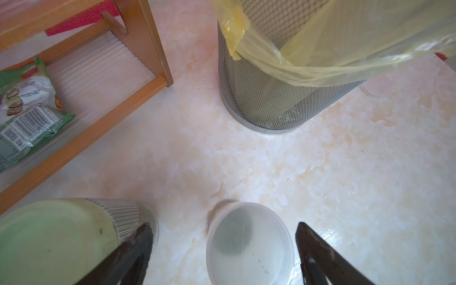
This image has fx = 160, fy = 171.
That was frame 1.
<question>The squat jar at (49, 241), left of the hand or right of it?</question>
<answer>left</answer>
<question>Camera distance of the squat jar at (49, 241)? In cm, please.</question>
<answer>10.1</answer>
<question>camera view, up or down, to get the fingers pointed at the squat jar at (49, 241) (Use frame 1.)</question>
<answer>down</answer>
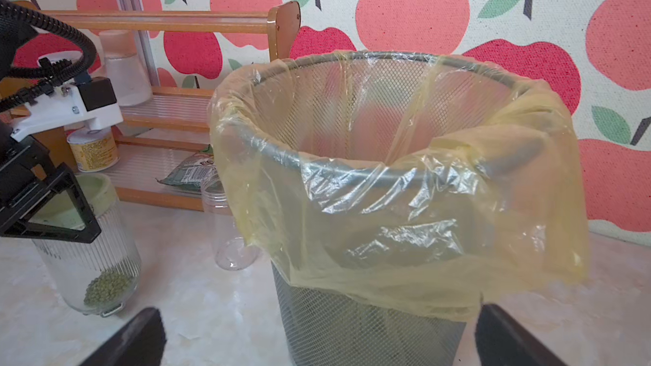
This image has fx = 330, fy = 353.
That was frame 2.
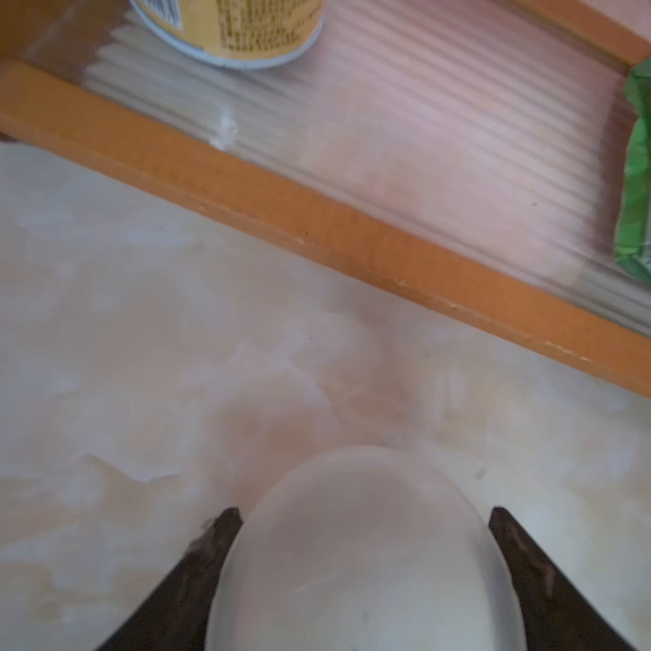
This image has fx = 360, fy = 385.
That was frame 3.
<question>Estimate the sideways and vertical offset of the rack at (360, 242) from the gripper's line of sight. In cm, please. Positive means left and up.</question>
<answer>+0.2, +5.4</answer>
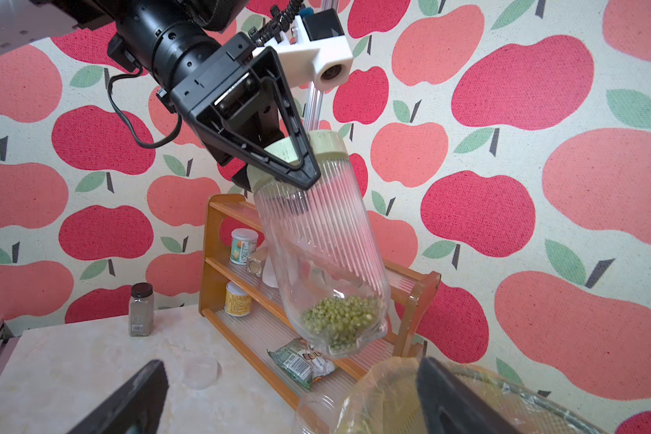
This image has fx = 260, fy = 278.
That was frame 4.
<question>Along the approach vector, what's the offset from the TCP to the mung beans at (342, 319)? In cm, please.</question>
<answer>6.3</answer>
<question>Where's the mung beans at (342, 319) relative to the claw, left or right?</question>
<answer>right</answer>
